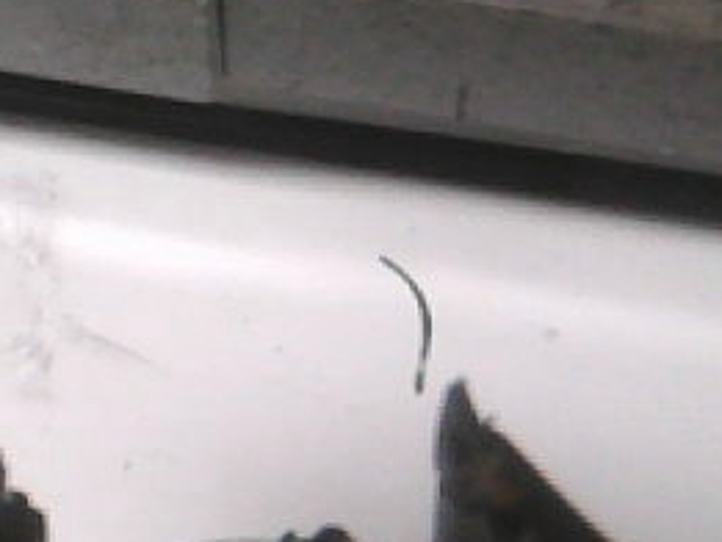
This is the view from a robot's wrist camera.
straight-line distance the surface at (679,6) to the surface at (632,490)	10.8 cm
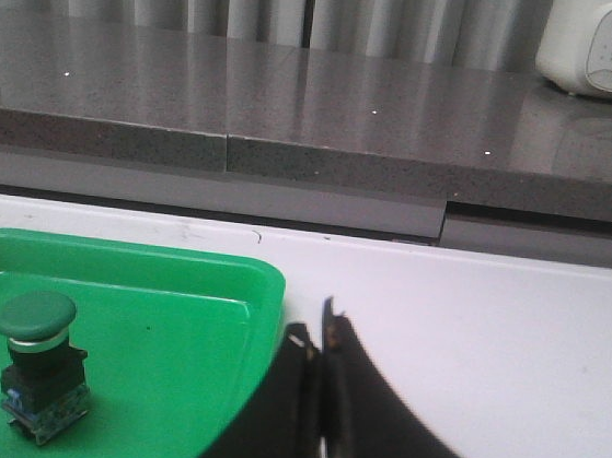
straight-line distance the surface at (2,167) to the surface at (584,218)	58.3 cm
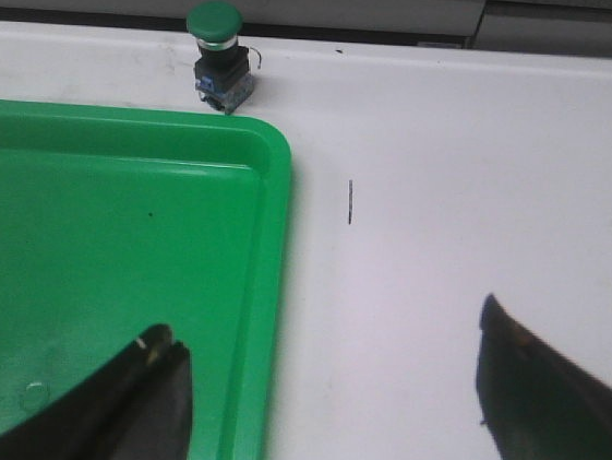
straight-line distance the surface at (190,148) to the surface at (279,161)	6.9 cm
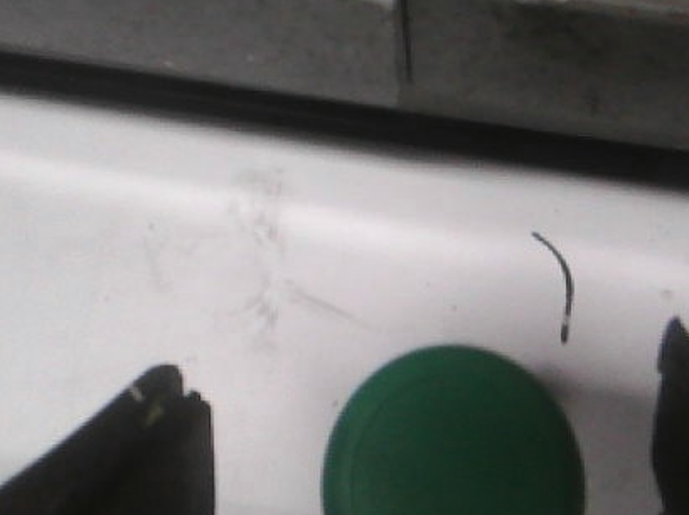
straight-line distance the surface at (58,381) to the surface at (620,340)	13.5 cm
